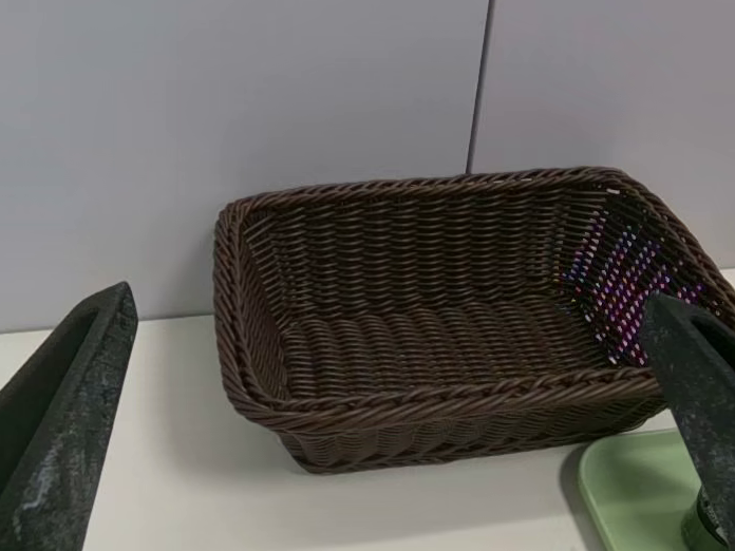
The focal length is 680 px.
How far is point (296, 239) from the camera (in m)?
0.477
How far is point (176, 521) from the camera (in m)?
0.402
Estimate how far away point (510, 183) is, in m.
0.473
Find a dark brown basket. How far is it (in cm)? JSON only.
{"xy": [431, 300], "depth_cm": 51.8}
